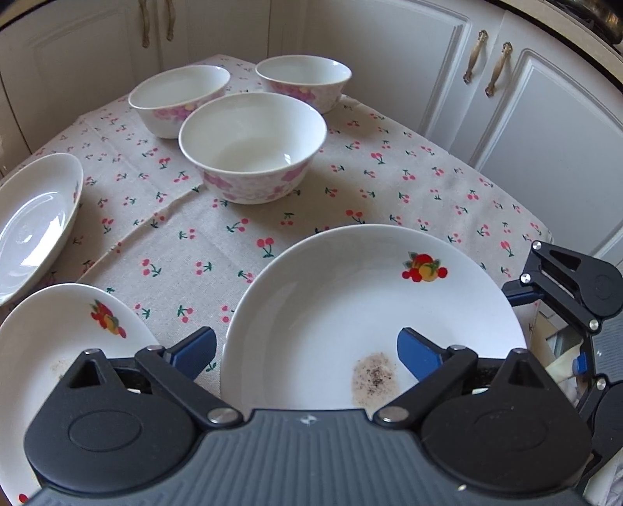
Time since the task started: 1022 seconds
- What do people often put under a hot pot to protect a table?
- A trivet
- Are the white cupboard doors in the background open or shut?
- Shut
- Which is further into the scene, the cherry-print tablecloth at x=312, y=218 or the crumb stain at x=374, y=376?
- The cherry-print tablecloth
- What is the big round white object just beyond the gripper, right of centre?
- A white plate with a fruit design
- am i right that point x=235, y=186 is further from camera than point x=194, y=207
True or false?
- False
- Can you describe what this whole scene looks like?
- A table covered with a cherry-print cloth holds several white dishes, including floral bowls and plates with fruit designs. A couple of the plates have dirty marks on them. Black gripper fingers reach in from the bottom, and white cabinets stand behind the table.
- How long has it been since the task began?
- It has been 1022 seconds since the task began.
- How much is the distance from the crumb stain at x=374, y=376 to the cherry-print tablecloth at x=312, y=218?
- 5 inches
